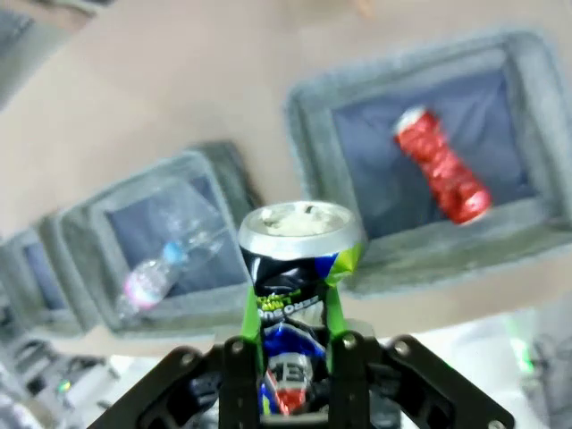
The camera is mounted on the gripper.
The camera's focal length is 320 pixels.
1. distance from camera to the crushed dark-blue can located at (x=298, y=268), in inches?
I'd say 4.4 in.
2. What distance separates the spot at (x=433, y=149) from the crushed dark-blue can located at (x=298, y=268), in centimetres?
Estimated: 23.8 cm.
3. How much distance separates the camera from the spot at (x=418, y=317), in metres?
Somewhere near 0.391 m.
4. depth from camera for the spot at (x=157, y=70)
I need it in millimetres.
Roughly 389 mm.
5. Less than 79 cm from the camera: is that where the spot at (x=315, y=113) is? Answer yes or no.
Yes
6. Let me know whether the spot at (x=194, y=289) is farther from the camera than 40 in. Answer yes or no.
No
